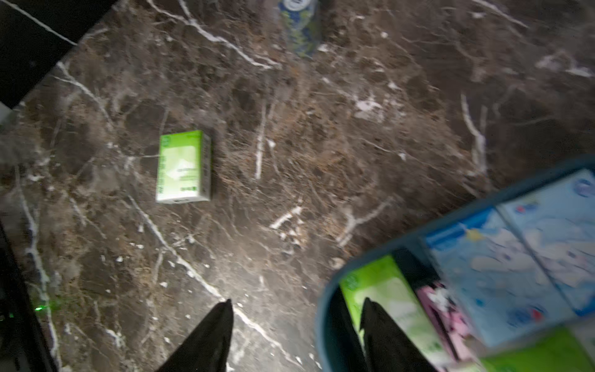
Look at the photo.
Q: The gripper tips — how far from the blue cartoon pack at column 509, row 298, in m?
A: 0.142 metres
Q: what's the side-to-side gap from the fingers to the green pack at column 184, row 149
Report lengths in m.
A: 0.122 metres left
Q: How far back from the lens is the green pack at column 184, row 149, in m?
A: 0.229 metres
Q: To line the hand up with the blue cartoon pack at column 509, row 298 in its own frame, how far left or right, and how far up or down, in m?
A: 0.136 metres right / 0.029 metres down
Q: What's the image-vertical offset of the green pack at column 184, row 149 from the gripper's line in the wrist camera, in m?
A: 0.023 metres up
